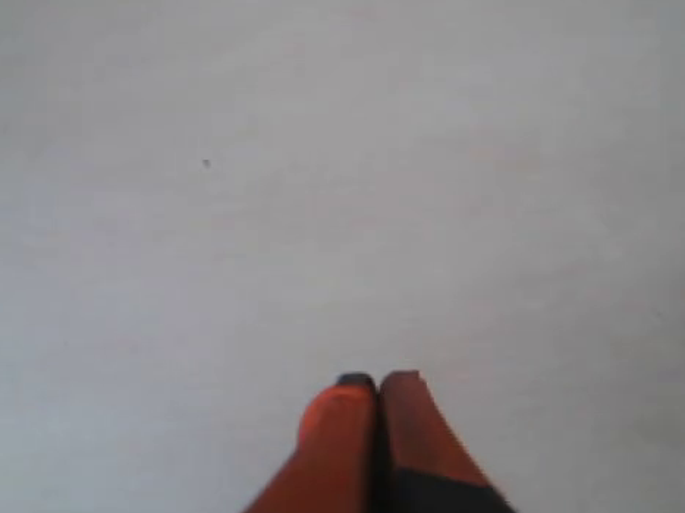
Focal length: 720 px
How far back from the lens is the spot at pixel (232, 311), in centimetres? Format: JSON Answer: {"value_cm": 26.0}
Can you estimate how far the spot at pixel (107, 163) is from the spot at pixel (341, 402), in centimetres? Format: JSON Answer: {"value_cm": 19.8}
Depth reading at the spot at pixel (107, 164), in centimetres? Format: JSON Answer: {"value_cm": 27.3}
